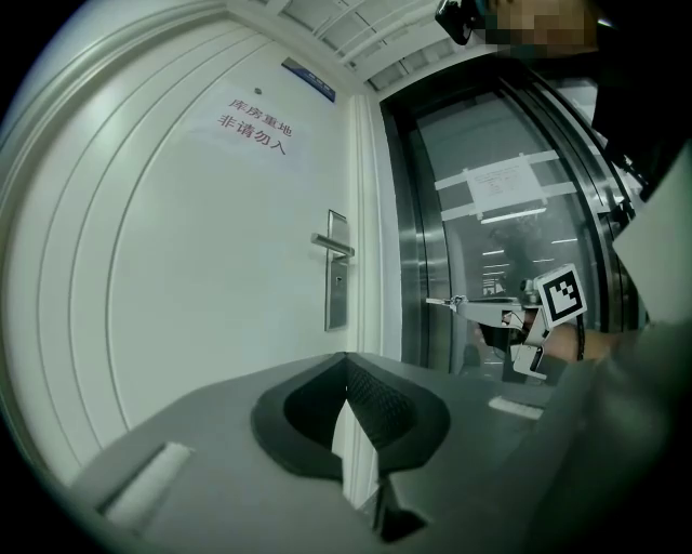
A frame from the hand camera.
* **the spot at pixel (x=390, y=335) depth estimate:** 22.0in
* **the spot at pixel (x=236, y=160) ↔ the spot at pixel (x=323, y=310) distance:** 15.8in
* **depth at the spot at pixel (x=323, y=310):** 15.8in
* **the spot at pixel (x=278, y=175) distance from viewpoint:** 13.4in
